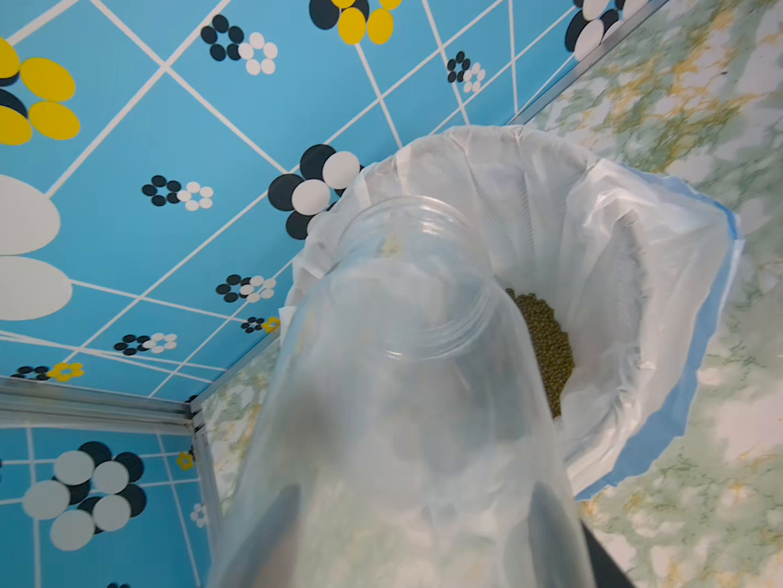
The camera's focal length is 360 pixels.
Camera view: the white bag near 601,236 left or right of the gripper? right
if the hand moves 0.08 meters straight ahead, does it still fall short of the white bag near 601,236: Yes
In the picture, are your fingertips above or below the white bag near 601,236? Below
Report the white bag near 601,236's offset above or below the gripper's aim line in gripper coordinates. Up by 0.021 meters
